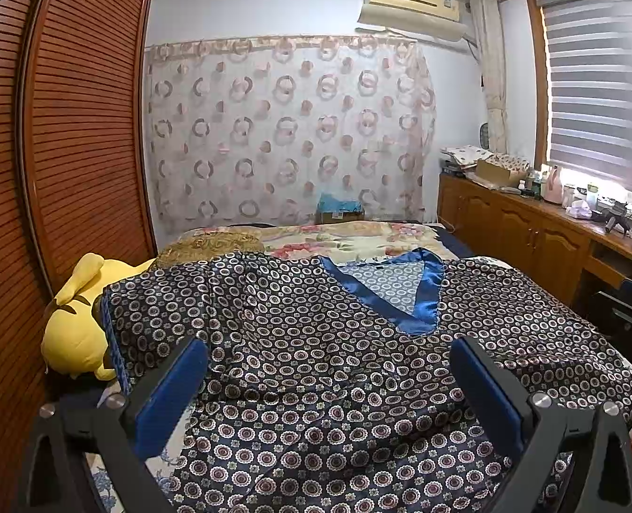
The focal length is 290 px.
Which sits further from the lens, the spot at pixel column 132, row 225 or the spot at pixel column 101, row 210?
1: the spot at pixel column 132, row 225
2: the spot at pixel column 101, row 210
1
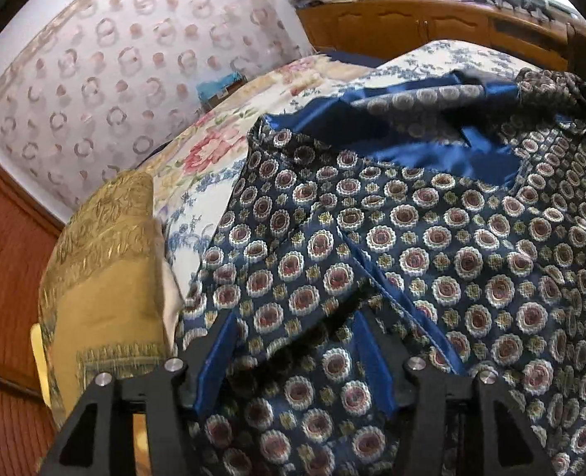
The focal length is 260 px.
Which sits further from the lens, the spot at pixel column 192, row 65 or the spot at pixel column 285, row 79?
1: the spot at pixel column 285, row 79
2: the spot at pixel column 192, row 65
2
